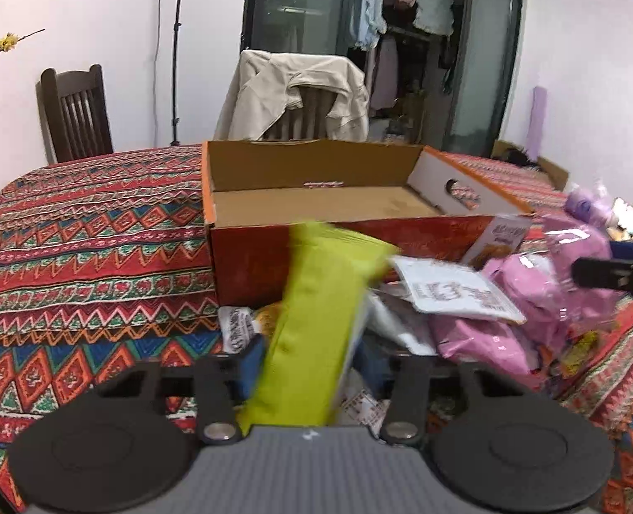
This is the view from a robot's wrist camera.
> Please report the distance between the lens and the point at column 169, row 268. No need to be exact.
10 inches, roughly.
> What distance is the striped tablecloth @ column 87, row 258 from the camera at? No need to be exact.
That's 10 inches.
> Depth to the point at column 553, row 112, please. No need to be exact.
Depth: 81 inches.
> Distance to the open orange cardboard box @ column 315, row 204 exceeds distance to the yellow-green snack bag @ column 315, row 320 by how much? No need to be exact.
Close to 9 inches.
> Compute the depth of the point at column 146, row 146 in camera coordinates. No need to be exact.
The depth is 55 inches.
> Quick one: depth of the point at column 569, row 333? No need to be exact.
It's about 6 inches away.
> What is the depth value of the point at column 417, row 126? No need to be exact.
About 147 inches from the camera.
